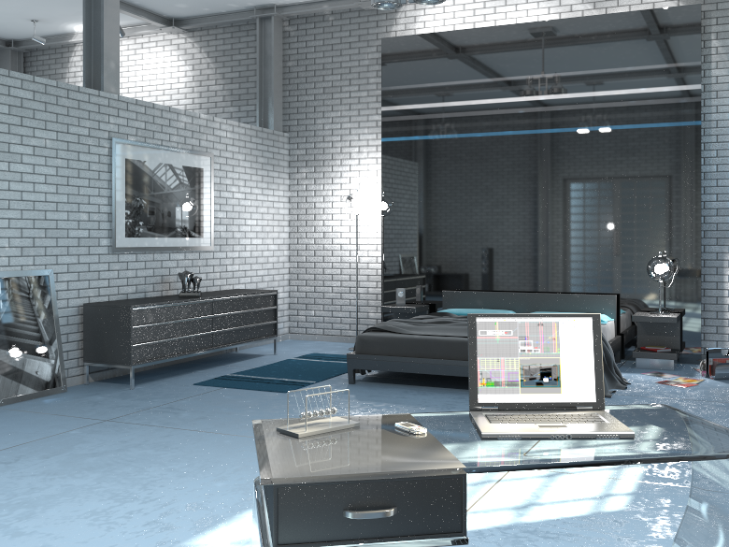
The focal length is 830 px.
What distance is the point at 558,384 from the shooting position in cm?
232

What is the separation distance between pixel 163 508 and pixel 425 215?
5816 mm

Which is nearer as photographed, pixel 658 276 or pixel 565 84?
pixel 658 276

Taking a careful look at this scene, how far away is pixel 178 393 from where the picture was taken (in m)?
6.65

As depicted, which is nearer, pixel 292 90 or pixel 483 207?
pixel 483 207

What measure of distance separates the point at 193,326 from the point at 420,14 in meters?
4.37

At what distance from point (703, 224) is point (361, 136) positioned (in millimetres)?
3884

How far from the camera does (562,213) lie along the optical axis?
27.9ft

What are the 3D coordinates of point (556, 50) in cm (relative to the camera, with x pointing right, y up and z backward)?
(199, 232, -846)

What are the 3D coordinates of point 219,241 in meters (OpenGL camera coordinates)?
(-1.53, 0.34, -8.80)

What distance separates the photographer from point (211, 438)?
5.15 metres

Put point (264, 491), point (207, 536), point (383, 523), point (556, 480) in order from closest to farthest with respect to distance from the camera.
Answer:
point (383, 523)
point (264, 491)
point (207, 536)
point (556, 480)

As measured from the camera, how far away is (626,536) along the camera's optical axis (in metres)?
3.41

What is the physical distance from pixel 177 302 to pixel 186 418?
1804 millimetres

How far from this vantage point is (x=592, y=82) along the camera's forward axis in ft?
27.3

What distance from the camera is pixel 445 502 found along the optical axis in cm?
183

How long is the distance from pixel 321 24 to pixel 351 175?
1850mm

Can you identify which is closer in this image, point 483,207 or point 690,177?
point 690,177

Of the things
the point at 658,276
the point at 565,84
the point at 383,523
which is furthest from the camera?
the point at 565,84

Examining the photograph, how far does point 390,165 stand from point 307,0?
7.19 feet

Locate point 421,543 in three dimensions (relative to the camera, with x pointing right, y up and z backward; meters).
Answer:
(0.12, -0.58, -1.82)

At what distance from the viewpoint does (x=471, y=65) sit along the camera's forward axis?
8.86 m

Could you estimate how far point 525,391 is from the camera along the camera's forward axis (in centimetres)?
232
